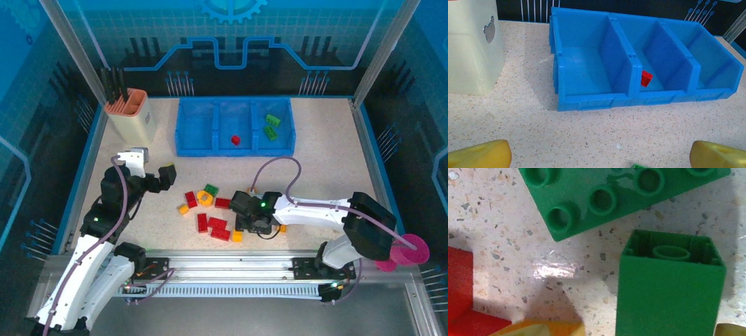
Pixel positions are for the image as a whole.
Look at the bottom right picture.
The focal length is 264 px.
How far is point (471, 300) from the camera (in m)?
0.130
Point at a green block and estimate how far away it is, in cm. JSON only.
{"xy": [671, 298], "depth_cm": 8.2}
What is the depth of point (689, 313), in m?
0.083
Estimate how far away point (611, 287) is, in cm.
11.7
